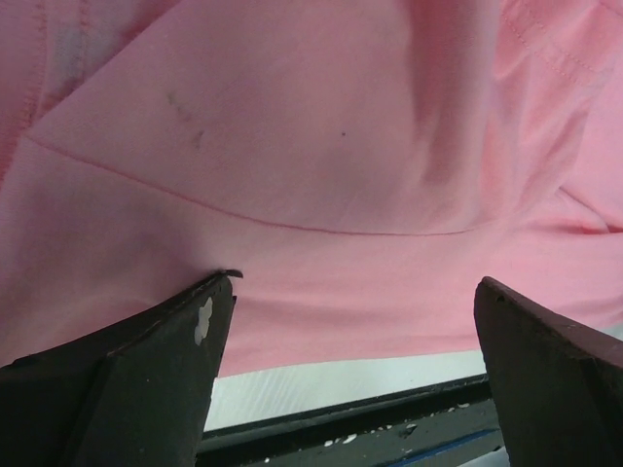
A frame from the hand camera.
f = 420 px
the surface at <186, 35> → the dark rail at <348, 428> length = 10.2 in.
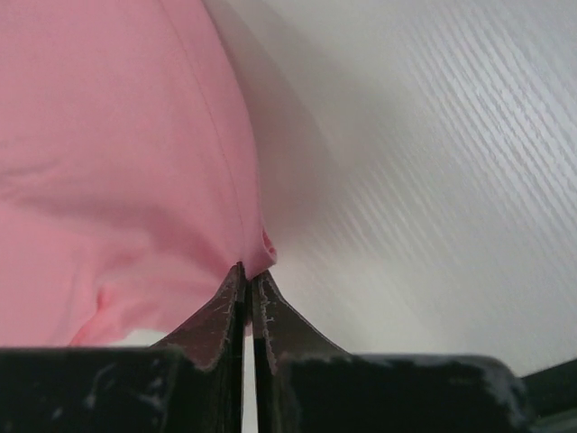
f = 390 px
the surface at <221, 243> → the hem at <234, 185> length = 1.2 in.
